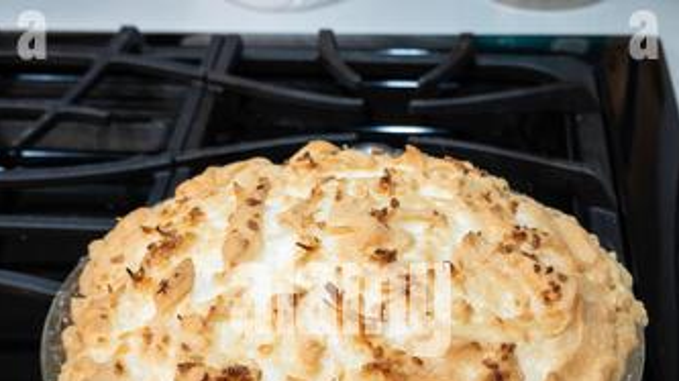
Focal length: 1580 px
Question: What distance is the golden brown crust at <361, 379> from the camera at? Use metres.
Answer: 0.659 m

